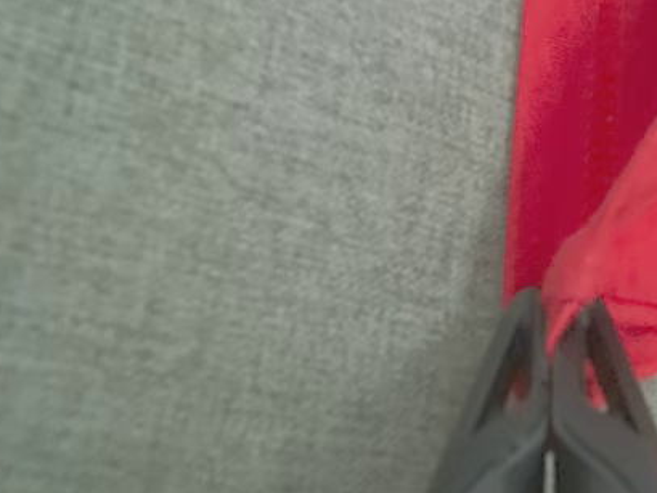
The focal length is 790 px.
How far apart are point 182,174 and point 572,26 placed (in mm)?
58

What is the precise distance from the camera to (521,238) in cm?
10.1

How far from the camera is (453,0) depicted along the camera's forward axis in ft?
0.339

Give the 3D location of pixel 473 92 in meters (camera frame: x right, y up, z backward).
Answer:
(0.018, 0.020, -0.102)

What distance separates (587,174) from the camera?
106 mm

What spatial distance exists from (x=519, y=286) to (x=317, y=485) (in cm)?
3.4

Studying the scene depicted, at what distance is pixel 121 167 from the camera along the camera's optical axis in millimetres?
89

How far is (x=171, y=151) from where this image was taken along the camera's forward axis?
91 millimetres

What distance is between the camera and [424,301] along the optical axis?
9.5 cm

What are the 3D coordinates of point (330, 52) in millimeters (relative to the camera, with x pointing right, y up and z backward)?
(0, 23, -97)

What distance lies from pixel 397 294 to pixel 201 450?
0.027 meters

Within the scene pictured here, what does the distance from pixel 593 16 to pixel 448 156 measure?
3.5 cm

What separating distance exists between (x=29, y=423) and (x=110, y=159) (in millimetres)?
27

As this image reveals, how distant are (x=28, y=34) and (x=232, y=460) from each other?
4.8 cm

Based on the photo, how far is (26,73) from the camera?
8.8cm

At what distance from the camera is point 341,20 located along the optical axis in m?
0.098

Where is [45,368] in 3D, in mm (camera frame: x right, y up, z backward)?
(-26, -12, -85)

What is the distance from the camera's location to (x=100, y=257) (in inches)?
3.44
